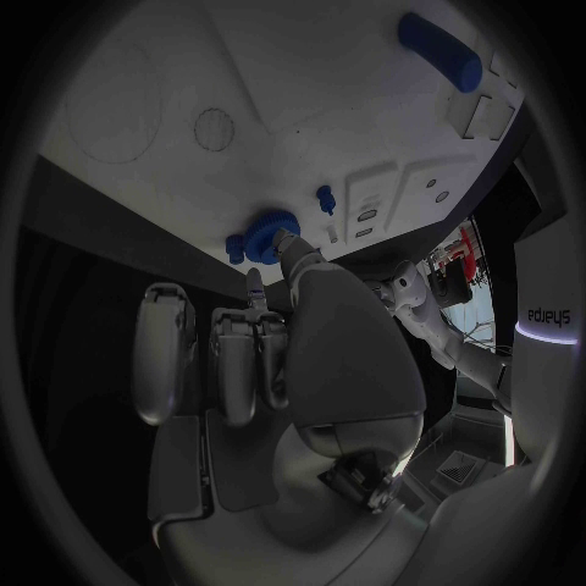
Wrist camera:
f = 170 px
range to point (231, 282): 11.7 inches
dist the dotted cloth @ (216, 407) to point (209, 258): not in frame
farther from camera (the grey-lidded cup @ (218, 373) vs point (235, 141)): not in frame
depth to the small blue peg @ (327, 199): 5.2 inches
